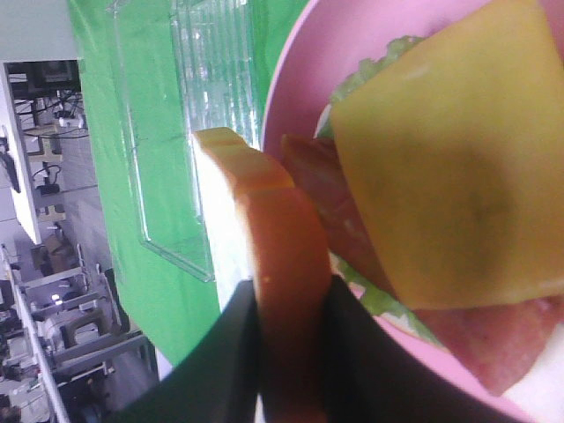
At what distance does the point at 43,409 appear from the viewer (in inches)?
113.23

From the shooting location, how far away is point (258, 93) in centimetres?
28.3

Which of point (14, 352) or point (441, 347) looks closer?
point (441, 347)

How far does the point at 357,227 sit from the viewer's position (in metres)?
0.182

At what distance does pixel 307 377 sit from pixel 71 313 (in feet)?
13.636

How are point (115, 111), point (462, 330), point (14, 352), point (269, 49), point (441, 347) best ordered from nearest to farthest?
1. point (462, 330)
2. point (441, 347)
3. point (269, 49)
4. point (115, 111)
5. point (14, 352)

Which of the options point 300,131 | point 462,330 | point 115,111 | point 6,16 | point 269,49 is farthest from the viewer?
point 6,16

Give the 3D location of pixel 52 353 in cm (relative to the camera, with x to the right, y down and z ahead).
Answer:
(-165.0, 114.2, 319.9)

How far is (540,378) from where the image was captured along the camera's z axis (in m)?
0.143

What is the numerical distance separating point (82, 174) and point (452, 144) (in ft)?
12.793

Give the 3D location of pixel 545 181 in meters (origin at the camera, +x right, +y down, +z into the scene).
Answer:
(0.073, -0.004, 0.123)

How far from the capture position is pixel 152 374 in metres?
3.424

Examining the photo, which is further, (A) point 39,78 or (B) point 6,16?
(A) point 39,78

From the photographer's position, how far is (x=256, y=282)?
3.76 inches

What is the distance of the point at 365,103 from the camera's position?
0.585 ft

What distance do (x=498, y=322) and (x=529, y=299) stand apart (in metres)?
0.014

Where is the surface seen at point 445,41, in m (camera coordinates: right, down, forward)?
(0.055, -0.052, 0.150)

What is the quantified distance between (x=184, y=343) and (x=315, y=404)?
1.391 ft

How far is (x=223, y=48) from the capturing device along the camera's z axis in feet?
1.005

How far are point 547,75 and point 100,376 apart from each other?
17.161 ft

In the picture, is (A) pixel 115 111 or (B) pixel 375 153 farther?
(A) pixel 115 111

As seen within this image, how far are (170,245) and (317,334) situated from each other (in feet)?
0.878

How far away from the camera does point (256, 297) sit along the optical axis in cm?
10.1
